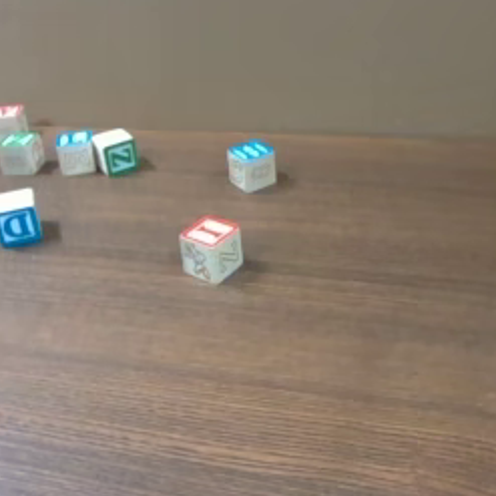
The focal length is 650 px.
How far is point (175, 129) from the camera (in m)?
0.673
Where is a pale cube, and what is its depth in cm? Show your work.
Position in the image: (211, 237)
Endpoints: (210, 217), (210, 282)
Size in pixels = 282 - 217 = 65 px
Physical size ≈ 4.2 cm
Distance from the camera = focal length × physical size / size in pixels = 650 × 4.2 / 65 = 42.0 cm
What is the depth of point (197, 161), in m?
0.605
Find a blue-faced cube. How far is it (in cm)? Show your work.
Position in the image: (15, 211)
Endpoints: (11, 191), (22, 246)
Size in pixels = √((22 - 11)² + (246 - 191)²) = 56 px
Physical size ≈ 4.2 cm
Distance from the camera = focal length × physical size / size in pixels = 650 × 4.2 / 56 = 48.8 cm
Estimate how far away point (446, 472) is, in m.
0.293
